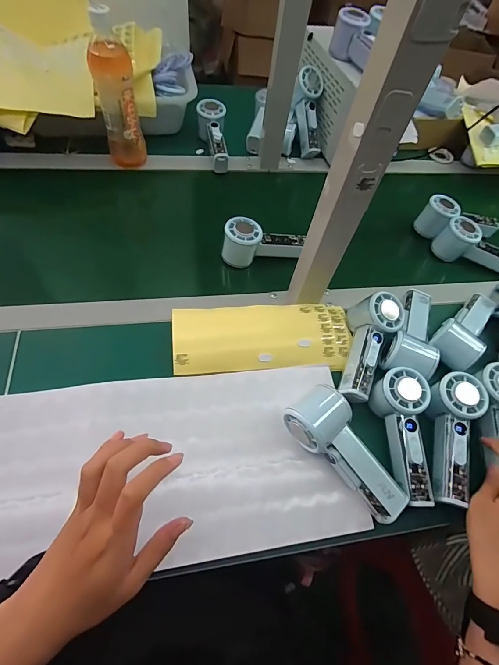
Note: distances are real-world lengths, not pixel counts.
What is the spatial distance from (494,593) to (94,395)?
0.444m

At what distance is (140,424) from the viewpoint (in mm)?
390

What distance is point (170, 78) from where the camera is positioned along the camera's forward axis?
65.4 centimetres

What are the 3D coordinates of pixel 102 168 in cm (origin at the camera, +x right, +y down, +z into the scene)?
(-29.3, -32.8, 67.5)

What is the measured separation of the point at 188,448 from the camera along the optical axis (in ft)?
1.266

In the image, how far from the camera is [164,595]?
441 mm

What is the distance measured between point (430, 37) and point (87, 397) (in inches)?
17.35

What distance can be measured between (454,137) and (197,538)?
89.4 centimetres

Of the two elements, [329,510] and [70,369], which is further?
[70,369]

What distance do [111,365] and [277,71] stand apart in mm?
529

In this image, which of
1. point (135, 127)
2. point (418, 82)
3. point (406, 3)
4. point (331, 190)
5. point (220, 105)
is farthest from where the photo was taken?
point (220, 105)

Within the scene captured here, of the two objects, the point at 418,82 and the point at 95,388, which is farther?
the point at 95,388

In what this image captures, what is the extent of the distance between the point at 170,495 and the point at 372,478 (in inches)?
8.52

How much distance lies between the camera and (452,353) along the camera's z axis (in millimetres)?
454

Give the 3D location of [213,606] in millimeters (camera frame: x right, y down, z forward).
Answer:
(-48, 368, 455)

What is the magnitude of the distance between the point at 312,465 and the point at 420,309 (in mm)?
282

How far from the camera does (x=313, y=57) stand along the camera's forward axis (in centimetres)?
68.2

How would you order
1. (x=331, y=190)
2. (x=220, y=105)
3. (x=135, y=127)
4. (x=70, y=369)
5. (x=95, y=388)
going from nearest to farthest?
(x=331, y=190)
(x=95, y=388)
(x=70, y=369)
(x=135, y=127)
(x=220, y=105)

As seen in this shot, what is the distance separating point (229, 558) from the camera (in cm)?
34.4

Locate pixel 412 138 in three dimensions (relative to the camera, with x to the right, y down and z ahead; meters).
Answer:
(0.337, -0.400, 0.697)

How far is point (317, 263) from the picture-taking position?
0.425m

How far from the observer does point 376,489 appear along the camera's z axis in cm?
36.1

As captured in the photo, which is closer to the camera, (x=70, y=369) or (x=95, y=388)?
(x=95, y=388)
